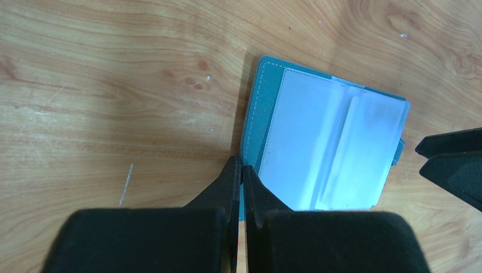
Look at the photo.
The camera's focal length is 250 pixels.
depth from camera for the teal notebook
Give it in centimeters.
14.2 cm
